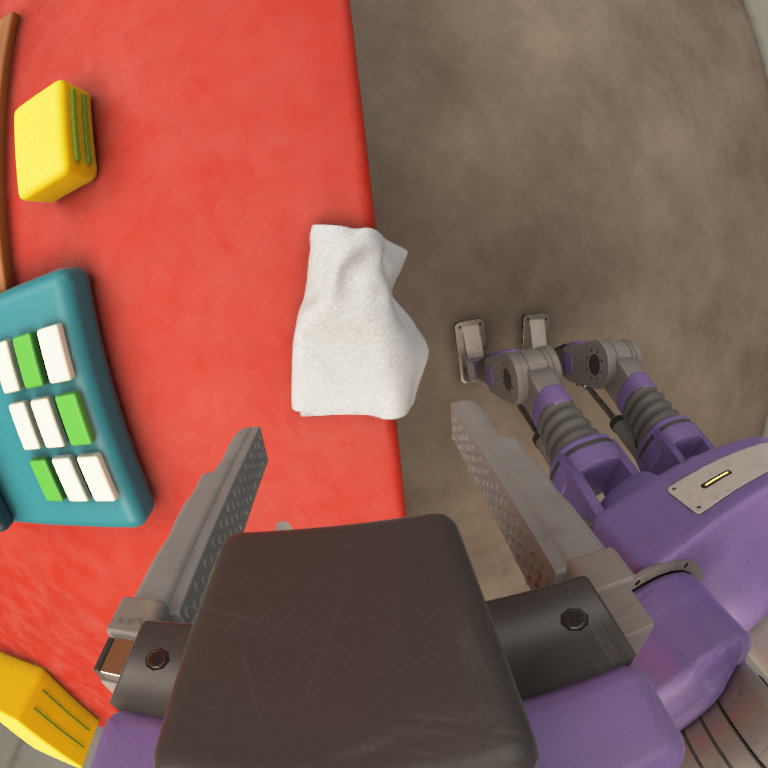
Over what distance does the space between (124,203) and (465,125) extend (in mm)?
947

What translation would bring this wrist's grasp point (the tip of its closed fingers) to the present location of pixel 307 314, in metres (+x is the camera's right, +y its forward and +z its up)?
(-0.044, 0.112, 0.071)

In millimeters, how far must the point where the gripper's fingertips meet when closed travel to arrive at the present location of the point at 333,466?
182

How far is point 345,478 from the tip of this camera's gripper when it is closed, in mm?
189

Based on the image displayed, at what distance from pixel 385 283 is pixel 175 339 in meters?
0.175

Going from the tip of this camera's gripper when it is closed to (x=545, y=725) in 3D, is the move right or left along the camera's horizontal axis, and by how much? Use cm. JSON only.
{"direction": "right", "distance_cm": 3.1}

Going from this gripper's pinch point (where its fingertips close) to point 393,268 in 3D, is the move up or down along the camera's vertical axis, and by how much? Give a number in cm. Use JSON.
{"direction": "up", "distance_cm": 11.1}

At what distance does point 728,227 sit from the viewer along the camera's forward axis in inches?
40.18

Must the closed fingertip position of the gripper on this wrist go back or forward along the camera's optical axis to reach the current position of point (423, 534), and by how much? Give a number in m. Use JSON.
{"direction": "back", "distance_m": 0.122}

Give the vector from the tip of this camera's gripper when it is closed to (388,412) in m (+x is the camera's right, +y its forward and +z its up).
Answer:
(0.015, 0.143, -0.002)

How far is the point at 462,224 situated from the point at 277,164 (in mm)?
827

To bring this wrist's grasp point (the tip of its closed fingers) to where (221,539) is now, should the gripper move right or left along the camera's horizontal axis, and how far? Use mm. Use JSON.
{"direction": "left", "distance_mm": 34}

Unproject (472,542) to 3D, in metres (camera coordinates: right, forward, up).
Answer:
(0.320, 1.336, -0.573)

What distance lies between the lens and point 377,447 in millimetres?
336

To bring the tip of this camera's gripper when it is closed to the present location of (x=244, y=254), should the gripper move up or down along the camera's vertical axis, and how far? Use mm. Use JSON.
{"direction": "up", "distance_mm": 118}

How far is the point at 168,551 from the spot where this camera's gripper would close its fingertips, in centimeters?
9.5

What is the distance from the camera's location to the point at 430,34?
793 millimetres

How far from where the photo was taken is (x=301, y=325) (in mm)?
285

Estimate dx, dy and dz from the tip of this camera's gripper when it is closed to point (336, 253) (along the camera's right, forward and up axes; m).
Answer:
(-0.021, 0.091, 0.109)

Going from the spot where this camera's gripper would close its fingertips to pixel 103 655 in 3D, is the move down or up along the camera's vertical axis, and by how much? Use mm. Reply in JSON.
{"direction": "down", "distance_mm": 34}
